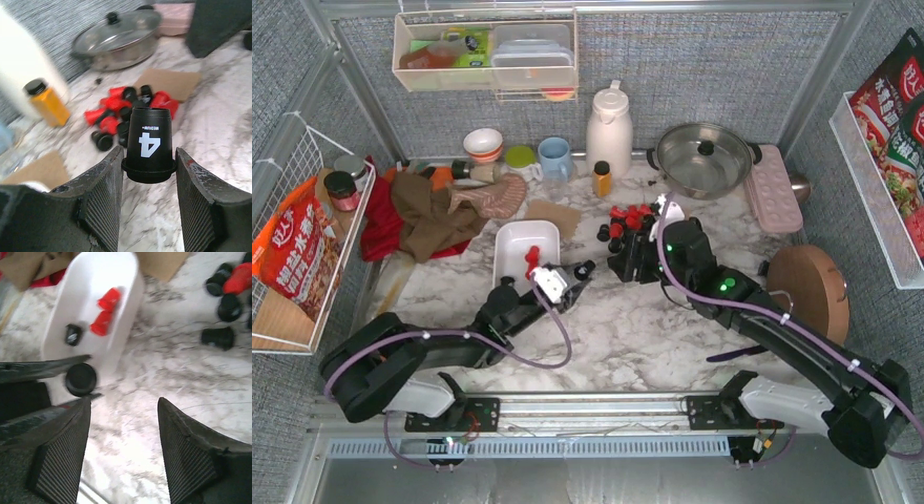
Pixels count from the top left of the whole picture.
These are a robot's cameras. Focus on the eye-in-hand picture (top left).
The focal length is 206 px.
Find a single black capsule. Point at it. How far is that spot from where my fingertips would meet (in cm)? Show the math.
Where the fingertips would meet: pixel (144, 151), depth ≈ 15.0 cm
Single black capsule: pixel (148, 139), depth ≈ 11.7 cm
Forward = object depth - fingertip depth = 11.7 - 15.0 = -3.3 cm
Right of the fingertips ≈ 0.4 cm
Down from the fingertips ≈ -1.1 cm
Total distance = √(forward² + right² + down²) = √((-3.3)² + 0.4² + (-1.1)²) = 3.5 cm
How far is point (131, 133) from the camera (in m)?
0.124
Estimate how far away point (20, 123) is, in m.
0.519
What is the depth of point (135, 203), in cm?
29.9
